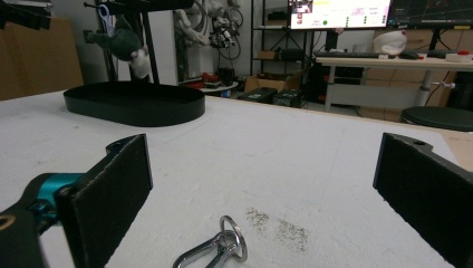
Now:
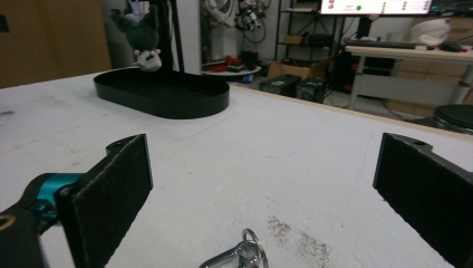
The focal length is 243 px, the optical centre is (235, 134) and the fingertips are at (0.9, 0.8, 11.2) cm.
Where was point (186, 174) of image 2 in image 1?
[162, 176]
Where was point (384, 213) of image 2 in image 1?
[357, 196]
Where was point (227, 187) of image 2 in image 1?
[204, 184]
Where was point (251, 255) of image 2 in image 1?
[230, 244]
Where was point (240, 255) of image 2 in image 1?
[218, 244]
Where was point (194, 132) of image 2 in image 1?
[170, 137]
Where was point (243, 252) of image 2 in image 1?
[222, 242]
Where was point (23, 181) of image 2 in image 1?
out of view
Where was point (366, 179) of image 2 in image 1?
[340, 168]
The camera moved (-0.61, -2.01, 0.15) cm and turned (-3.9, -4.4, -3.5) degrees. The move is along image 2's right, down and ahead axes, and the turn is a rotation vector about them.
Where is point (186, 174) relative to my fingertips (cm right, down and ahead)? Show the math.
Match in image 1: (162, 176)
Lens distortion: small
With the camera's turn undone = (162, 176) rotated by (3.9, 4.4, 3.5) degrees = (181, 155)
Disparity in y = 155 - 174 = -19 px
Pixels from centre = 155 - 134 = 21 px
Depth = (focal length * move down - pixels from centre * move ahead) / disparity = (243 * (-2.01) - 21 * 0.15) / (-19) = (-488.43 - 3.15) / (-19) = -491.58 / (-19) = 25.9 cm
Right of the camera = (x - centre x) * depth / focal length = (186 - 235) * 25.9 / 243 = -5.2 cm
Down from the camera = (y - centre y) * depth / focal length = (174 - 134) * 25.9 / 243 = 4.3 cm
From the fingertips = (right, down, depth) - fingertips = (-5.2, 4.3, 25.9) - (0.9, 0.8, 11.2) = (-6.1, 3.5, 14.7) cm
If I closed now, would that point be between the fingertips? no
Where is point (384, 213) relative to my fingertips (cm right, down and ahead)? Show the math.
Match in image 1: (357, 196)
Lens distortion: small
With the camera's turn undone = (357, 196) rotated by (3.9, 4.4, 3.5) degrees = (375, 189)
Disparity in y = 189 - 213 = -24 px
Pixels from centre = 189 - 134 = 55 px
Depth = (focal length * move down - pixels from centre * move ahead) / disparity = (243 * (-2.01) - 55 * 0.15) / (-24) = (-488.43 - 8.25) / (-24) = -496.68 / (-24) = 20.7 cm
Right of the camera = (x - centre x) * depth / focal length = (384 - 235) * 20.7 / 243 = 12.7 cm
Down from the camera = (y - centre y) * depth / focal length = (213 - 134) * 20.7 / 243 = 6.7 cm
From the fingertips = (right, down, depth) - fingertips = (12.7, 6.7, 20.7) - (0.9, 0.8, 11.2) = (11.8, 5.9, 9.5) cm
If I closed now, would that point be between the fingertips? no
